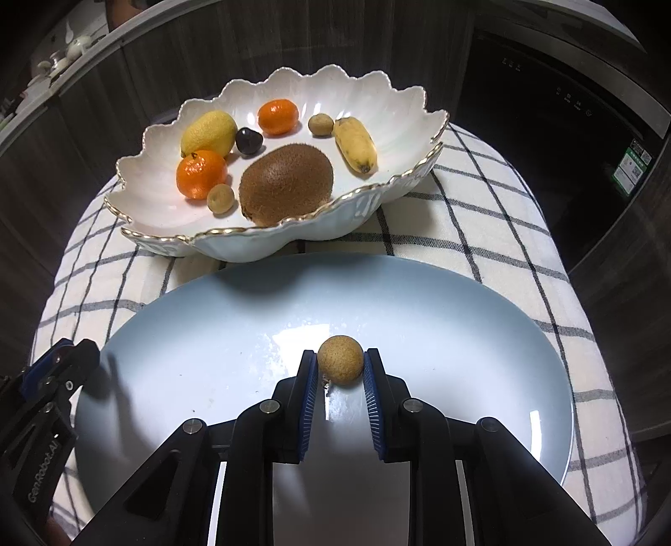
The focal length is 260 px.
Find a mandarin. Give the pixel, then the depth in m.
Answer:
(201,174), 0.176 m

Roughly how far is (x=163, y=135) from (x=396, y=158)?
0.242 m

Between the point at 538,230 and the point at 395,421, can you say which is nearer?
the point at 395,421

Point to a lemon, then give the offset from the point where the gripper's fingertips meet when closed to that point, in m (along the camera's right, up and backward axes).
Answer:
[209,132], offset (-0.122, 0.181, -0.057)

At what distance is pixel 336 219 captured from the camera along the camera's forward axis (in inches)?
4.61

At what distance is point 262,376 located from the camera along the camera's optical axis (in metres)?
0.131

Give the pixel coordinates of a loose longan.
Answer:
[339,360]

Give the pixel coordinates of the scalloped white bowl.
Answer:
[377,100]

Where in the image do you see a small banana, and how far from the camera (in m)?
(355, 143), 0.190 m

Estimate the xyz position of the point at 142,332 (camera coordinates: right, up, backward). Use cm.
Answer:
(-12.4, -2.7, -12.7)

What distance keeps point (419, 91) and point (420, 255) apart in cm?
16.1

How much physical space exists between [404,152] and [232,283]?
6.42 inches

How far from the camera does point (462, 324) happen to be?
0.443ft

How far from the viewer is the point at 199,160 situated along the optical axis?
174mm

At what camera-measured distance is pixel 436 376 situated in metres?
0.128

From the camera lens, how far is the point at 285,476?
0.343 feet

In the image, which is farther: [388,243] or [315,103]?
[315,103]

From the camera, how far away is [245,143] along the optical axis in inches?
8.35

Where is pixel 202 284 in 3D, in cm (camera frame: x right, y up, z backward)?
(-8.2, 0.2, -14.0)

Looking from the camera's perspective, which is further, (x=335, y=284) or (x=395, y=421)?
(x=335, y=284)

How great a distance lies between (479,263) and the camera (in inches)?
6.67

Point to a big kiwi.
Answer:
(286, 183)

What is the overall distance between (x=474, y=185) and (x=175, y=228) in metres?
0.270
